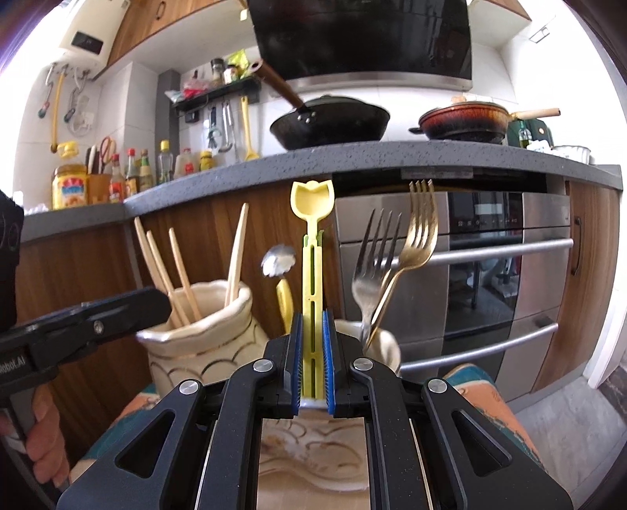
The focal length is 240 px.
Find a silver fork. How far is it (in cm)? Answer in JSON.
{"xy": [368, 278], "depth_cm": 15.0}
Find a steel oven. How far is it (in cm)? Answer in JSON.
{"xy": [484, 301], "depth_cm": 40.3}
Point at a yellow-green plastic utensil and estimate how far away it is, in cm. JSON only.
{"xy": [312, 201], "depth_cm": 14.4}
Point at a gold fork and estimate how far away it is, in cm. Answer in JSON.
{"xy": [416, 252], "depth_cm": 14.9}
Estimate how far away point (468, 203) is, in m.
0.361
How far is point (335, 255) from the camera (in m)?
0.406
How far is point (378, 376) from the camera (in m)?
0.073
